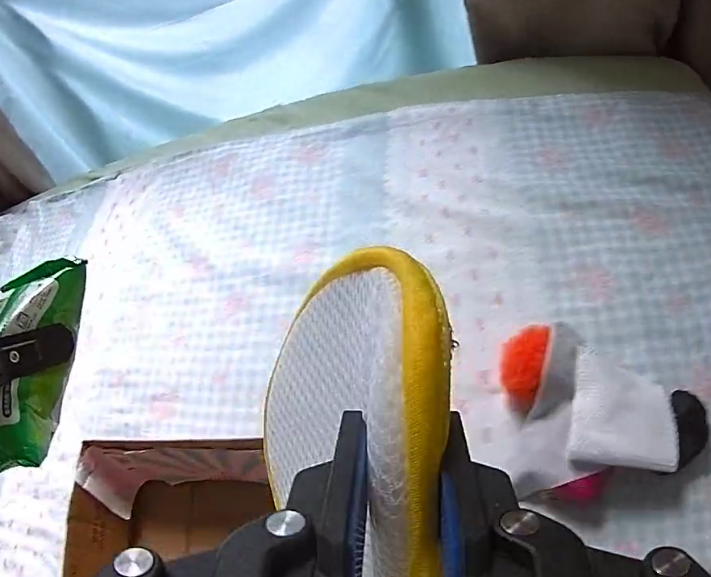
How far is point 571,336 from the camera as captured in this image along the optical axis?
0.410m

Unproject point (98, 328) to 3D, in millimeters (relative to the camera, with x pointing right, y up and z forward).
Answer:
(-405, -59, 703)

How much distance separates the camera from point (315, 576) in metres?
0.068

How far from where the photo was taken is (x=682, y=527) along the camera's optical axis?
0.322 metres

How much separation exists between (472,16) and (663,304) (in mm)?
602

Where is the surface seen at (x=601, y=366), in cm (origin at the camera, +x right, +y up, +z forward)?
(21.2, -6.7, 38.7)

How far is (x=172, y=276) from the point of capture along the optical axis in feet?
2.325

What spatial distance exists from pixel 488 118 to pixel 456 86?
0.381 feet

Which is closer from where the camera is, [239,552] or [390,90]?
[239,552]

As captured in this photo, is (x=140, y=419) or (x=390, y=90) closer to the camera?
(x=140, y=419)

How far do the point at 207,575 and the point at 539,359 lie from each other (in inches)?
15.30

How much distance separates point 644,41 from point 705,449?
0.691m

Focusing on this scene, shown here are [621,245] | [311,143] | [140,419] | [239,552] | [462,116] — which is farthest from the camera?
[311,143]

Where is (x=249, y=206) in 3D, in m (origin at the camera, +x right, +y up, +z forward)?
(-0.162, 0.124, 0.737)

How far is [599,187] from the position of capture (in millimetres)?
556

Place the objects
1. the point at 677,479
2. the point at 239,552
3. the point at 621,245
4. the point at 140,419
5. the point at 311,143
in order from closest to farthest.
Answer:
the point at 239,552
the point at 677,479
the point at 621,245
the point at 140,419
the point at 311,143

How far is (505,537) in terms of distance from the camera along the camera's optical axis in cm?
6.9

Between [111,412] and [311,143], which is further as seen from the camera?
[311,143]

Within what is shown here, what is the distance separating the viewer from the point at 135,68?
1055 mm

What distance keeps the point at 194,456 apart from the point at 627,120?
695mm

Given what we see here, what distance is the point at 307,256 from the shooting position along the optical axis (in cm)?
64.1

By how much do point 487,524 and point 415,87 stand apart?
2.687ft

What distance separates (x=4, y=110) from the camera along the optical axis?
107.7cm
